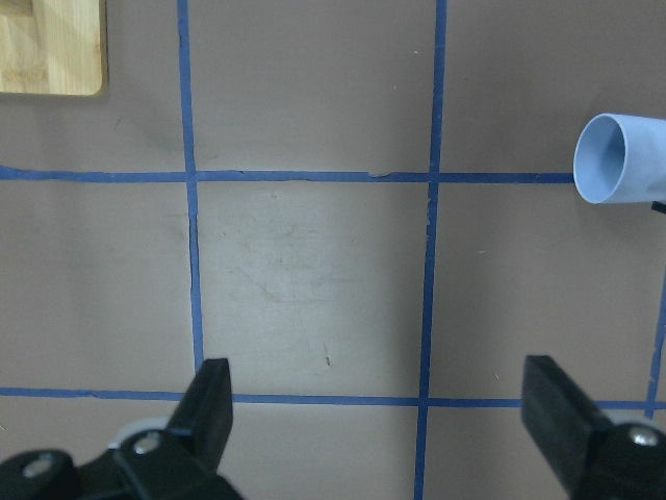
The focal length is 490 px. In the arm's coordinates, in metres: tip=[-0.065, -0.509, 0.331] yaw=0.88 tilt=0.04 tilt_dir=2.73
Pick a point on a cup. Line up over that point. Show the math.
Cup: at (630, 169)
Going straight down, the gripper lands at: (364, 231)
Gap right in the picture: about 0.214 m
Gap up in the picture: about 0.059 m
Picture right, in the arm's axes = (cos(yaw), sin(yaw)) = (cos(0.88), sin(0.88)) = (0.637, 0.771)
Picture up, in the arm's axes = (-sin(yaw), cos(yaw)) = (-0.771, 0.637)
Move = gap right * picture right + gap up * picture up = 0.214 * (0.637, 0.771) + 0.059 * (-0.771, 0.637) = (0.091, 0.203) m
New position = tip + move = (-0.065, -0.509) + (0.091, 0.203) = (0.026, -0.306) m
Length of the move = sqrt(0.091^2 + 0.203^2) = 0.222 m
Lined up before the move (within 0.02 m)? 0.222 >= 0.02, so no
